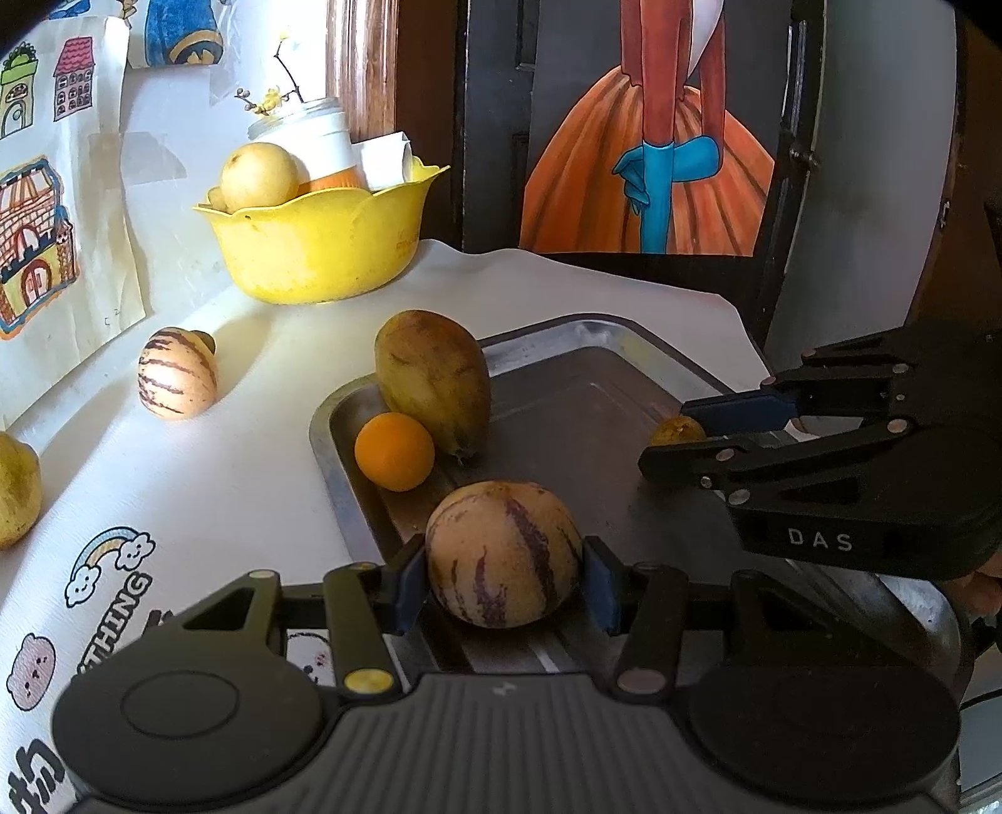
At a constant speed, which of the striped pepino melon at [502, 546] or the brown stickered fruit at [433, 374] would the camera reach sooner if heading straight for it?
the striped pepino melon

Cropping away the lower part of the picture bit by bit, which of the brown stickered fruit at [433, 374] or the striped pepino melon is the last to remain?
the brown stickered fruit

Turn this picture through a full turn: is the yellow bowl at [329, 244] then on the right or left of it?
left

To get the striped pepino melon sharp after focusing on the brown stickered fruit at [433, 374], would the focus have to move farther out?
no

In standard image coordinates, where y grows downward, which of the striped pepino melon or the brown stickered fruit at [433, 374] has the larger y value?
the striped pepino melon

